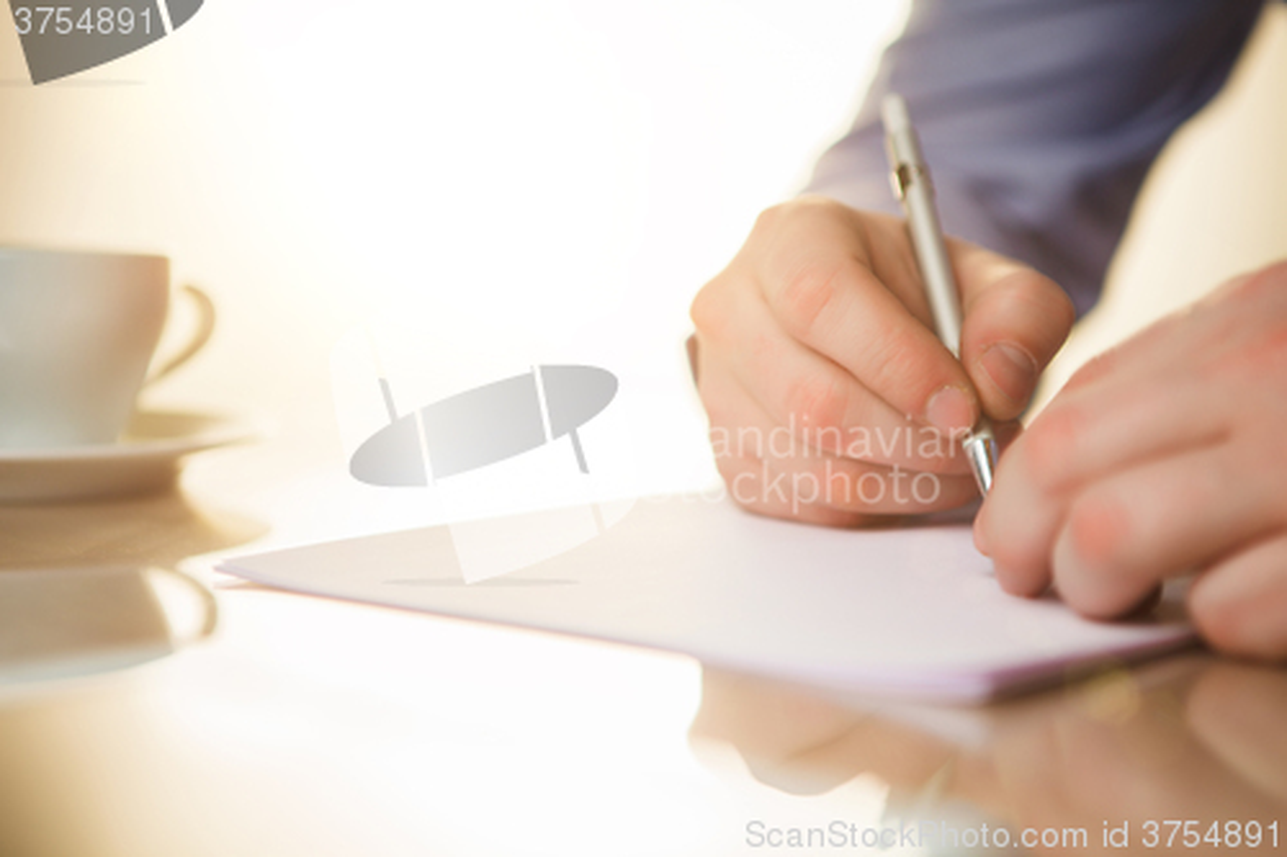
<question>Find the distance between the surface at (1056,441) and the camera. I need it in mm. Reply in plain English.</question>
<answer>From the lens, the surface at (1056,441) is about 364mm away.</answer>
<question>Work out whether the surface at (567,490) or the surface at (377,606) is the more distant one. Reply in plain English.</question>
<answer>Looking at the surface at (567,490) and the surface at (377,606), the one further back is the surface at (567,490).</answer>
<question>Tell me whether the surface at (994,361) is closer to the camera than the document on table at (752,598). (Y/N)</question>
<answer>N.</answer>
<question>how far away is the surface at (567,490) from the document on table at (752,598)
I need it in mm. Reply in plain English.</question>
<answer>The Euclidean distance from the document on table at (752,598) to the surface at (567,490) measures 143mm.</answer>
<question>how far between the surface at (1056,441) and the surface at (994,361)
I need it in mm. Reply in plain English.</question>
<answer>From the surface at (1056,441) to the surface at (994,361) it is 102mm.</answer>
